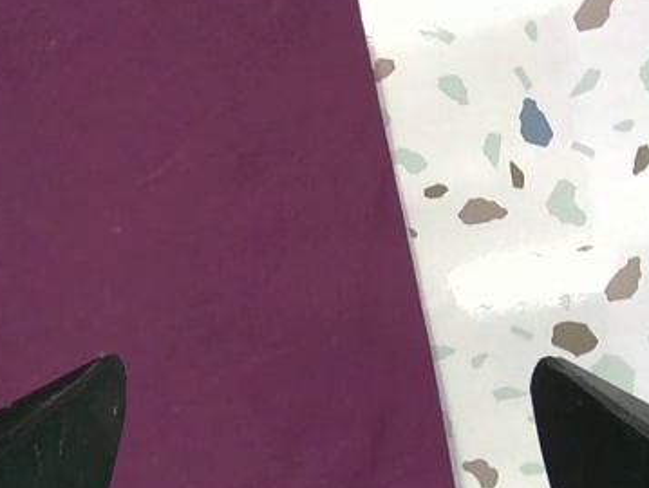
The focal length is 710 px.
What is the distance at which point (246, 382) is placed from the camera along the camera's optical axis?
34.1cm

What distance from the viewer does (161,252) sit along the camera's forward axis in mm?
333

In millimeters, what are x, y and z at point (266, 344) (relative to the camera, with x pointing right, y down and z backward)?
(-27, 48, -336)

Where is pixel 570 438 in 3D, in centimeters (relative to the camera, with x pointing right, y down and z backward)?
(4.4, 3.5, -12.5)

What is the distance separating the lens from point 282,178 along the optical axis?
0.322 metres

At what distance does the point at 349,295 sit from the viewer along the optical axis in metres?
0.329

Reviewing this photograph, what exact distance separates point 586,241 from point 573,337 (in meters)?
0.045

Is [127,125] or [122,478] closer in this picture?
[127,125]

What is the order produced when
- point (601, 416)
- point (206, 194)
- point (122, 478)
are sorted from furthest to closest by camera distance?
point (122, 478) > point (206, 194) > point (601, 416)

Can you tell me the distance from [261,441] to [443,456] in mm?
89

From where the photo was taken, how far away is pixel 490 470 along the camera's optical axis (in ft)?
1.112

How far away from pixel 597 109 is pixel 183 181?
184 mm

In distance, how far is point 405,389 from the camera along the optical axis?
33.4cm

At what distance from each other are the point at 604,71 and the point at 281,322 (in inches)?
7.08

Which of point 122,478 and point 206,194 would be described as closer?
point 206,194

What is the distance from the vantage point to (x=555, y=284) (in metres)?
0.320

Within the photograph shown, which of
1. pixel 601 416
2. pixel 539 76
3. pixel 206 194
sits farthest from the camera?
pixel 206 194

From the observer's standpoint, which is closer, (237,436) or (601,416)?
(601,416)

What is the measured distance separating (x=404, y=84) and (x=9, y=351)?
0.229 metres

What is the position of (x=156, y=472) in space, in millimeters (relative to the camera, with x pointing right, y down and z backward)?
(-85, 116, -353)

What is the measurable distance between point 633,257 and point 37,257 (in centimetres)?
27.6

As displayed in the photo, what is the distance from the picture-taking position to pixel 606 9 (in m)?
0.299

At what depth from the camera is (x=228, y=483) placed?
0.351 metres
